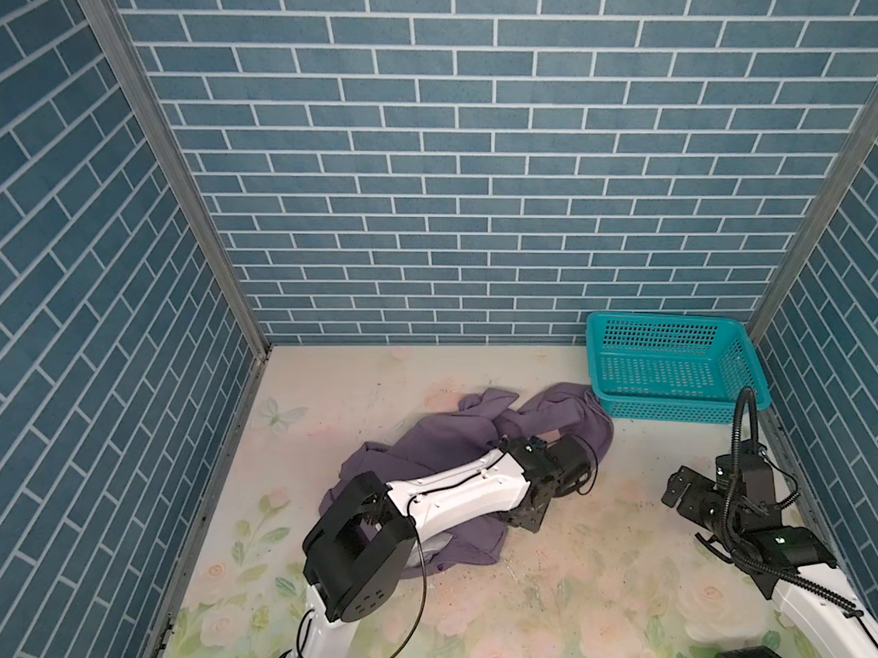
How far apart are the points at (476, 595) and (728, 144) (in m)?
0.902
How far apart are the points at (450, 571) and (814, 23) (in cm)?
103.0
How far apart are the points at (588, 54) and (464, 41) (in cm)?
19.2
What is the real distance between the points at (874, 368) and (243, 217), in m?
1.188
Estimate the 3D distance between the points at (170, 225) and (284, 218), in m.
0.196
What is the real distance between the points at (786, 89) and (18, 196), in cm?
110.7
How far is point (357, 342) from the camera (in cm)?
126.1
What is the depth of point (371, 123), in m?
0.869
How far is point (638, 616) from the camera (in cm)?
84.6
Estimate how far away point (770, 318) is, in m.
1.179
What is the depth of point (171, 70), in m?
0.811
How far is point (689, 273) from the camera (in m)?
1.112
